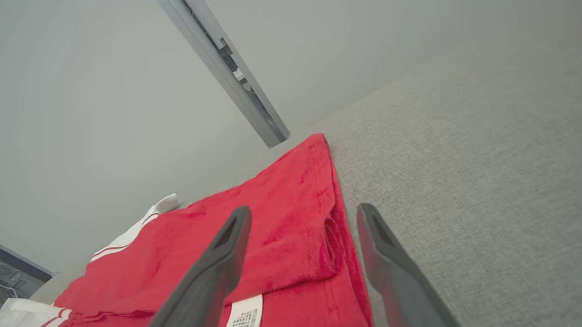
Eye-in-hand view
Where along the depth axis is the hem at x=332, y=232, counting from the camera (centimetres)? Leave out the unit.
18.0
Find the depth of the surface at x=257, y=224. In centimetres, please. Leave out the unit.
24.0
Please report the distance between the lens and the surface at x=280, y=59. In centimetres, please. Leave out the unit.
58.7
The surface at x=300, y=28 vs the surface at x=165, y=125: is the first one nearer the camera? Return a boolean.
true
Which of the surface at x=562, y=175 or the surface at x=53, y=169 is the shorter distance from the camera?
surface at x=562, y=175
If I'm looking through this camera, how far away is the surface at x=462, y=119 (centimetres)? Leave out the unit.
21.3
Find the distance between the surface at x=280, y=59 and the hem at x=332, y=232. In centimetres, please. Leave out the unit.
49.5
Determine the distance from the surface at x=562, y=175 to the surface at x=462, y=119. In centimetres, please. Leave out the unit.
8.7
